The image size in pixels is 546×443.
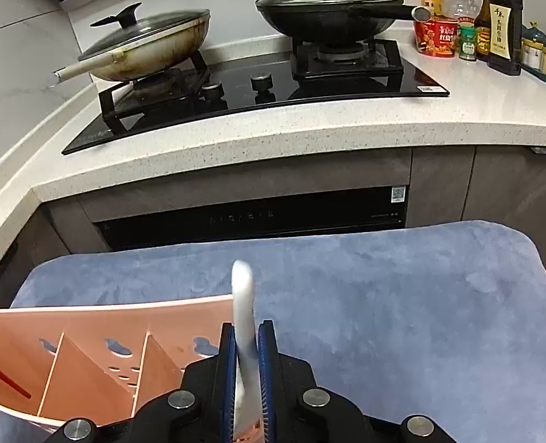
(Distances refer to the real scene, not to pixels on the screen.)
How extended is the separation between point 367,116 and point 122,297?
0.42 metres

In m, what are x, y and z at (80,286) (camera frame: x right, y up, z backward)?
(-0.242, -0.079, -0.368)

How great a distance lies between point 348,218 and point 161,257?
33.3 centimetres

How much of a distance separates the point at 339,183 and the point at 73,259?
0.42m

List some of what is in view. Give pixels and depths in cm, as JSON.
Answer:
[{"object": "pink caddy", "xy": [93, 364], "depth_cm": 18.5}]

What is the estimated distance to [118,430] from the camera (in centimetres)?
6.1

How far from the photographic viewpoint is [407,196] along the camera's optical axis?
1.797 feet

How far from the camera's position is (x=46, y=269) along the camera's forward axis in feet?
1.33

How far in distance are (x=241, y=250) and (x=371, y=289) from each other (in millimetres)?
150

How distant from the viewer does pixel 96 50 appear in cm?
58.1

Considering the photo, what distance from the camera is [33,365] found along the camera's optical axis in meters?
0.18

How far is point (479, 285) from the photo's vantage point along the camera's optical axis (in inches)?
11.20

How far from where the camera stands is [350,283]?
12.40 inches

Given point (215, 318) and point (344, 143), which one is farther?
point (344, 143)

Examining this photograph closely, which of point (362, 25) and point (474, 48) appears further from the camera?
point (474, 48)

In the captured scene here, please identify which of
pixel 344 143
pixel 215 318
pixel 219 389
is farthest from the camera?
pixel 344 143

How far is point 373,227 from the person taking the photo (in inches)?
23.39

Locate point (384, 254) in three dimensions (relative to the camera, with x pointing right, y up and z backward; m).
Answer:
(0.117, -0.033, -0.335)
